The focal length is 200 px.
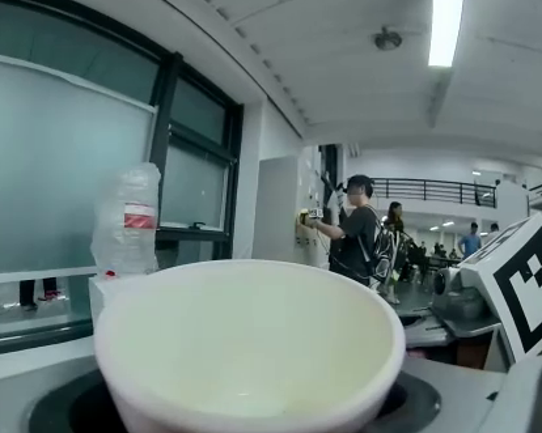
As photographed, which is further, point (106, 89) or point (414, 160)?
point (414, 160)

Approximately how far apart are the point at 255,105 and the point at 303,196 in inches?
45.17

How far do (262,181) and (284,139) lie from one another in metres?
0.917

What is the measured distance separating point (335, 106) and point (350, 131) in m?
0.431

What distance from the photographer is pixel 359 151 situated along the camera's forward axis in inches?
267.23

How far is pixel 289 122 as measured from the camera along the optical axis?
2607mm

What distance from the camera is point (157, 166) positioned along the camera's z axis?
4.140 ft

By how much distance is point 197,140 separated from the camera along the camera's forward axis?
155.9 cm

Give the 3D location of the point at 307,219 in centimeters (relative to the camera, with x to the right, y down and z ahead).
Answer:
(30.4, 1.9, 168.3)

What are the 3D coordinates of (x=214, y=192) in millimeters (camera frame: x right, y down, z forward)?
(-543, -238, 1871)

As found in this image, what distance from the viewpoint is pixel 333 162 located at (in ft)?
21.583

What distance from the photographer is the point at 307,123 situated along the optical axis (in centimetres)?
296.6

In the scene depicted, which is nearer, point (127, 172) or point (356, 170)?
point (127, 172)

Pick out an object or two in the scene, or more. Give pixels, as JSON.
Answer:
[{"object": "cup", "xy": [252, 370]}]

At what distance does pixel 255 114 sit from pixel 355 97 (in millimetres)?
1253

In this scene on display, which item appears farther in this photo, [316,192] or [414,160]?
[414,160]

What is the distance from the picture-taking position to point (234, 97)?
2.017m

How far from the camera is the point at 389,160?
6.280 meters
